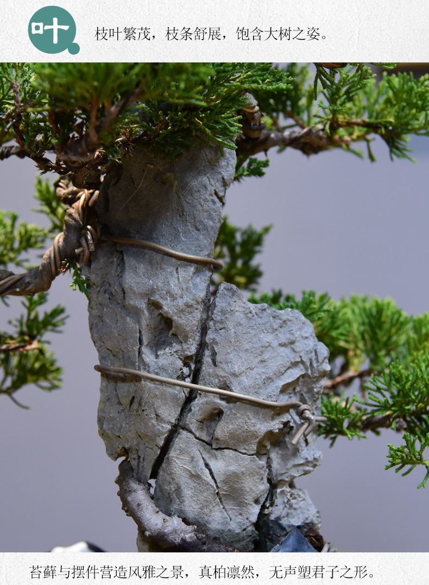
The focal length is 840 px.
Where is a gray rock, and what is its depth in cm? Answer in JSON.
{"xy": [204, 350], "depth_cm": 32.4}
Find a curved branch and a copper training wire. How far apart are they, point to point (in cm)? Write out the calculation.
Curved branch: pixel (159, 520), depth ≈ 31.3 cm
Copper training wire: pixel (227, 394), depth ≈ 31.5 cm
Difference in the image plane ≈ 5.4 cm
Depth difference = 31.5 - 31.3 = 0.2 cm
Straight-line distance = √(difference in the image plane² + depth difference²) = √(5.4² + 0.2²) = 5.4 cm
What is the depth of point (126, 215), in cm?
33.0
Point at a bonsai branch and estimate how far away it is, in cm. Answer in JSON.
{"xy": [288, 139], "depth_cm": 40.4}
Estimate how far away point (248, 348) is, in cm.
32.6
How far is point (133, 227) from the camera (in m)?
0.33
